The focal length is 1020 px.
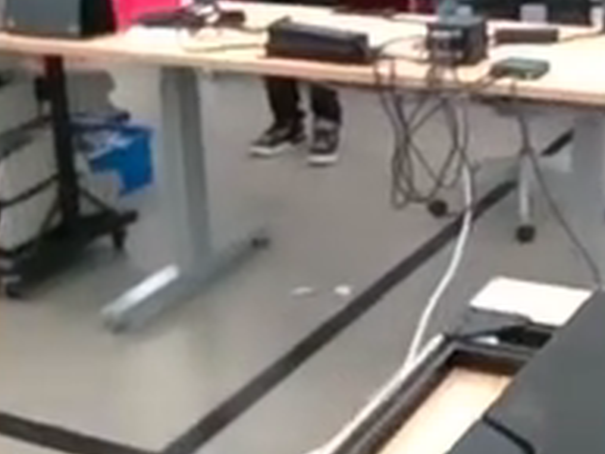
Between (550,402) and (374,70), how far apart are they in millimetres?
2253

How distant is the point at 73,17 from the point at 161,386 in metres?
0.945

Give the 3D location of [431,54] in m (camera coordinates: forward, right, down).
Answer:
(2.305, 0.292, -0.394)

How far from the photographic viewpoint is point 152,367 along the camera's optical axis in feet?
9.043

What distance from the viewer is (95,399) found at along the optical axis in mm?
2644

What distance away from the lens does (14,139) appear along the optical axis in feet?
10.357

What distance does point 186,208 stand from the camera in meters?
3.164

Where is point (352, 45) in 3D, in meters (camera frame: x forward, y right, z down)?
(2.345, 0.118, -0.416)

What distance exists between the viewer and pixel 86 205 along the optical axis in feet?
11.263

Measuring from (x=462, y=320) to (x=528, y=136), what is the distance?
261.4 centimetres

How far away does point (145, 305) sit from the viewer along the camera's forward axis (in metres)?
3.023

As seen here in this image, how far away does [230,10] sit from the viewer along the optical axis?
9.681 ft

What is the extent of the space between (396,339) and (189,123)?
88.6cm

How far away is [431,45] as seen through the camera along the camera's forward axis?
91.50 inches

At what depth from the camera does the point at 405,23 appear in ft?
8.639

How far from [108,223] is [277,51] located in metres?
1.230

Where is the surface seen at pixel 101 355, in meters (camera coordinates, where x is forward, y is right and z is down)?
(2.851, -0.493, 0.326)

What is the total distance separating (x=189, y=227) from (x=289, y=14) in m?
0.734
